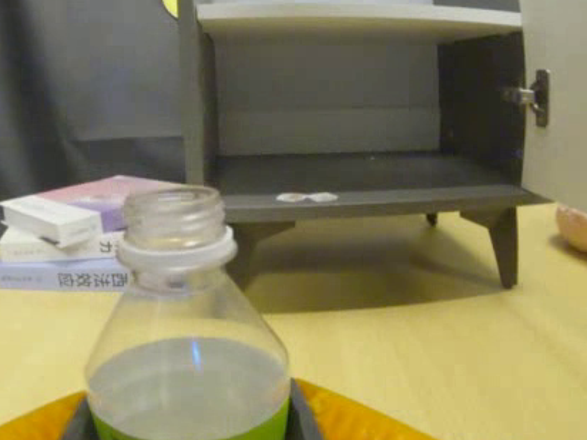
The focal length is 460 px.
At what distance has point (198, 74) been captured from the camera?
0.405 meters

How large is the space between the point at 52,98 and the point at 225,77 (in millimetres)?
495

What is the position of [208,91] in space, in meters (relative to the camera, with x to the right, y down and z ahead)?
(-0.095, -0.168, 0.501)

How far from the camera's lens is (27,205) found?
1.767ft

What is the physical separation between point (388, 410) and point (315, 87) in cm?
51.5

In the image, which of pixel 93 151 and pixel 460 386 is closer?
pixel 460 386

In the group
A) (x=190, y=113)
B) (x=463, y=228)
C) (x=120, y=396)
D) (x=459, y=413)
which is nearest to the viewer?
(x=120, y=396)

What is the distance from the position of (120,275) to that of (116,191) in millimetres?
167

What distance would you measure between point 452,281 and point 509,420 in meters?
0.277

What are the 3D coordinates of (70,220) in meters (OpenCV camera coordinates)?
(-0.266, 0.006, 0.502)

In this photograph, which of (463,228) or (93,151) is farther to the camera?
(93,151)

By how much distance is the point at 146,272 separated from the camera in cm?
11.6

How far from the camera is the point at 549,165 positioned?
1.373 feet

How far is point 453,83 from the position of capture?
628 mm

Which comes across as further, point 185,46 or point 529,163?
point 529,163

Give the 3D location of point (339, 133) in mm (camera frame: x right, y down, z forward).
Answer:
(75, -150, 696)

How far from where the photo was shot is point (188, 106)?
1.345 feet

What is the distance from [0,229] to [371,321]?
872 mm

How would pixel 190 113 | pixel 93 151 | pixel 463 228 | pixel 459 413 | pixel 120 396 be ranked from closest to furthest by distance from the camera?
pixel 120 396, pixel 459 413, pixel 190 113, pixel 463 228, pixel 93 151

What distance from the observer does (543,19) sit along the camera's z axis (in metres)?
0.378

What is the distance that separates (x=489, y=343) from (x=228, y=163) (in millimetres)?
436

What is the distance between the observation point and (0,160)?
2.884 feet

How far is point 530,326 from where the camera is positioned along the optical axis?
0.451m
